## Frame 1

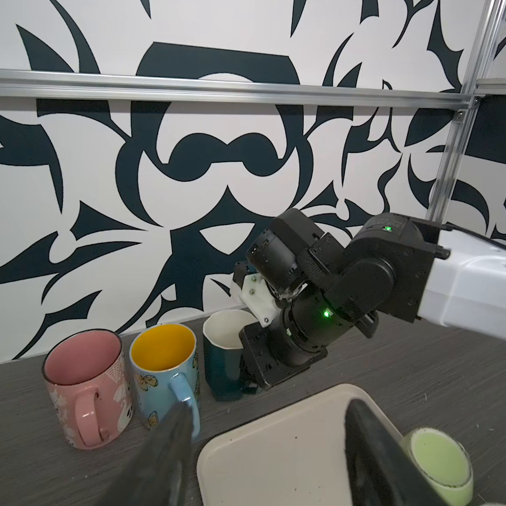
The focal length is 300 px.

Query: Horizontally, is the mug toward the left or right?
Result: left
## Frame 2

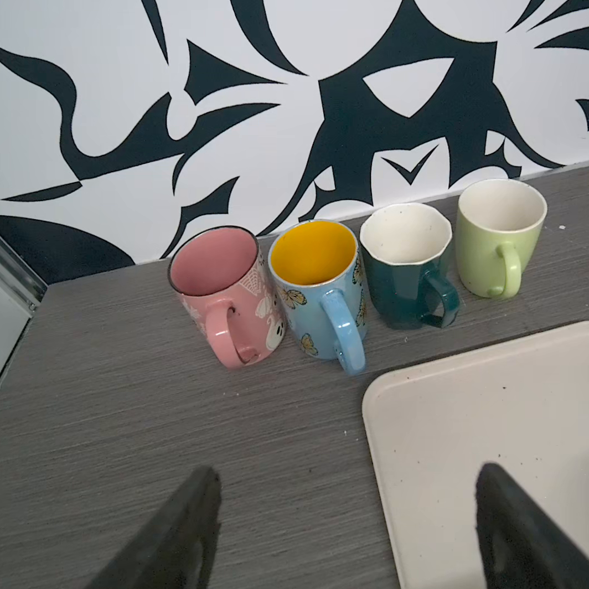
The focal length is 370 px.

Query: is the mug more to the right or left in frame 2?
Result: right
